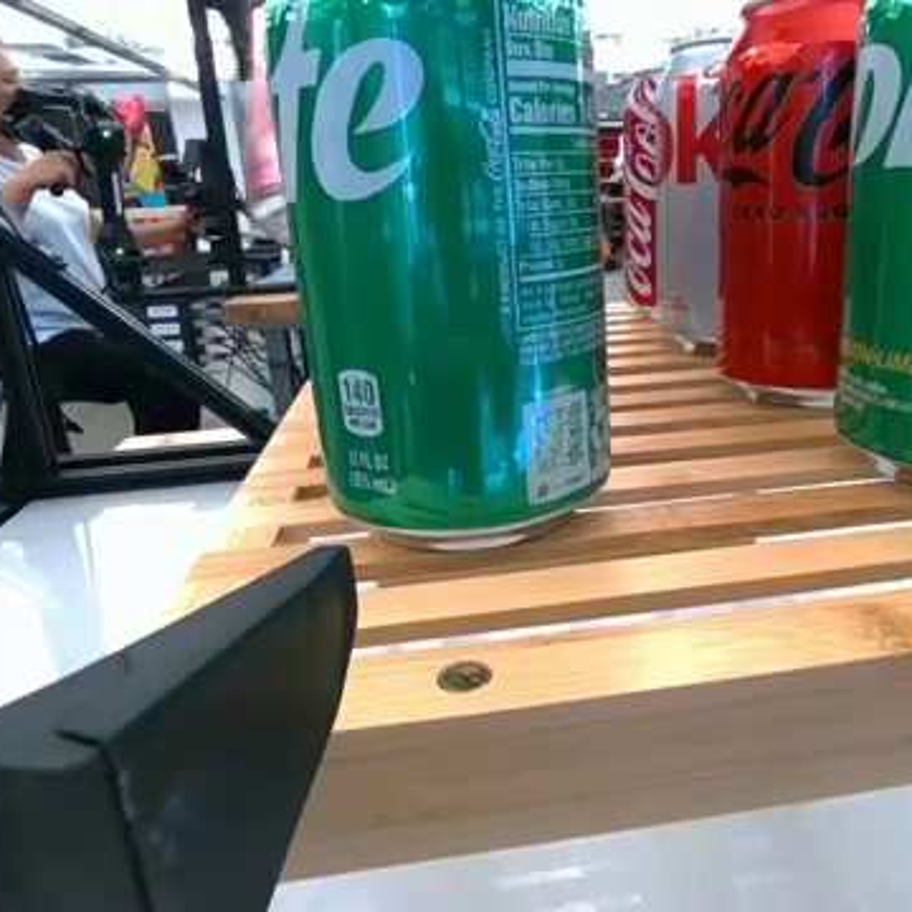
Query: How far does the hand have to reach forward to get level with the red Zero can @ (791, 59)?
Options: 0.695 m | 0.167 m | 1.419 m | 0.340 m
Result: 0.167 m
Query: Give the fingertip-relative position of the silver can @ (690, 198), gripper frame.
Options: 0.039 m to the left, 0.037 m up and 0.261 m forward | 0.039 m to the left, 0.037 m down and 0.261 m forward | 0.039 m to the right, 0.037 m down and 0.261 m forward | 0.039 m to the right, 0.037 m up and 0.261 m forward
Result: 0.039 m to the right, 0.037 m up and 0.261 m forward
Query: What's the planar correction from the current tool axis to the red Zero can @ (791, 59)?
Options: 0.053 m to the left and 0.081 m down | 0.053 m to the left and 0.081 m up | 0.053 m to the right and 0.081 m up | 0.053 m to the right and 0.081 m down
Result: 0.053 m to the right and 0.081 m up
